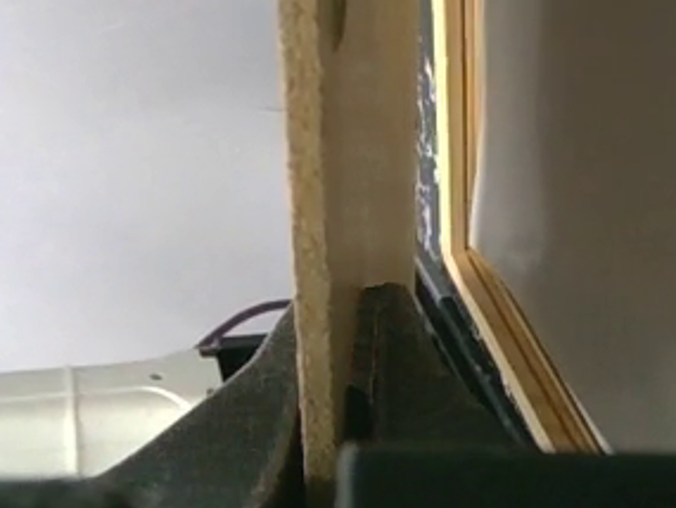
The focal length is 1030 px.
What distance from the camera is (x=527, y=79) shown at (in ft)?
1.291

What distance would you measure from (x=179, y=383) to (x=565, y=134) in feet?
1.022

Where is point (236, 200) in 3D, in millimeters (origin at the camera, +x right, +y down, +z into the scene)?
(-88, -48, 913)

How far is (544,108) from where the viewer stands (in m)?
0.381

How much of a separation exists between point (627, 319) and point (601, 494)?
1.082 ft

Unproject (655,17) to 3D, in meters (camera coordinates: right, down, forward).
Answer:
(0.088, -0.065, 0.276)

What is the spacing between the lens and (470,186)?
50.3cm

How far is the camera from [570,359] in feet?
1.380

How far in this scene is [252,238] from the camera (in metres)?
0.938

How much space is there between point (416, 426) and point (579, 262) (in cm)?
30.5

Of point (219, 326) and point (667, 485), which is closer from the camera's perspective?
point (667, 485)

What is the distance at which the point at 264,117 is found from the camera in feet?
2.876

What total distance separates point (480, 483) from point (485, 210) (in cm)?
46.9

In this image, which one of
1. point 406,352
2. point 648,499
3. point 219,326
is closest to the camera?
point 648,499

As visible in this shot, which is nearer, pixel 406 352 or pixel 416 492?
pixel 416 492

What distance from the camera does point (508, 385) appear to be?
1.503 ft

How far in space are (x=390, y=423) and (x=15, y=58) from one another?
0.772 metres

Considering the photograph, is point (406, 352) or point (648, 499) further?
point (406, 352)

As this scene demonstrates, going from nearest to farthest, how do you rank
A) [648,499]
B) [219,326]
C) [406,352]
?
[648,499] < [406,352] < [219,326]

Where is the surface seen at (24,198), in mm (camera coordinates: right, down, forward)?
(-257, -47, 867)

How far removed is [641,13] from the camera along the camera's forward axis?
28.4 cm

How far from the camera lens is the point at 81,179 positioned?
0.868 meters

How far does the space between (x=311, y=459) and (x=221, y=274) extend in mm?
873
